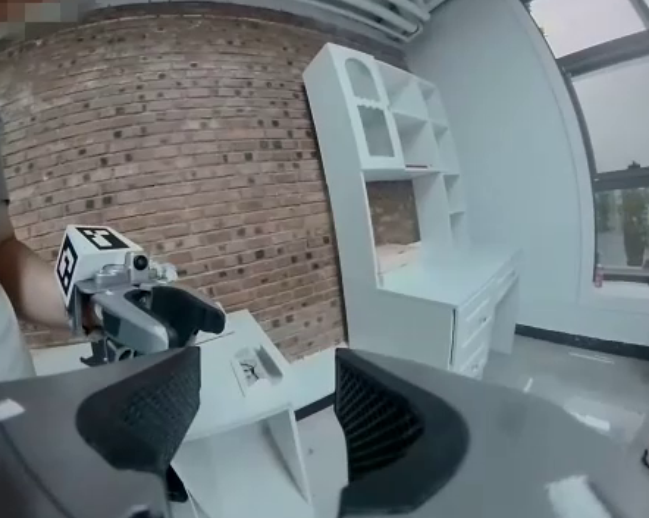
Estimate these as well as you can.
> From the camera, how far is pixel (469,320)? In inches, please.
30.4 inches.
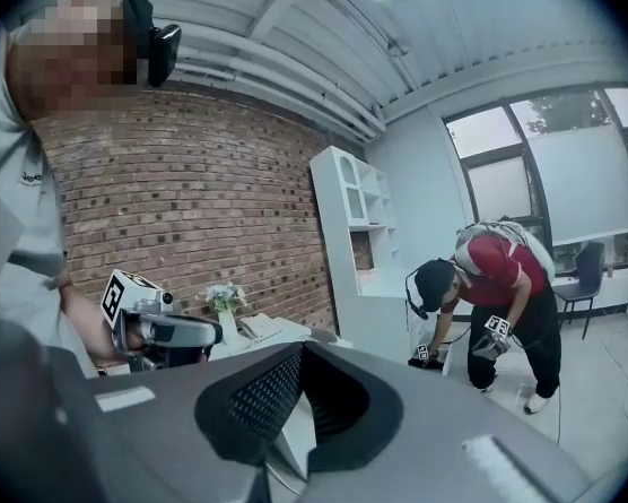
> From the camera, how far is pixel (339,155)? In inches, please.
49.9 inches.
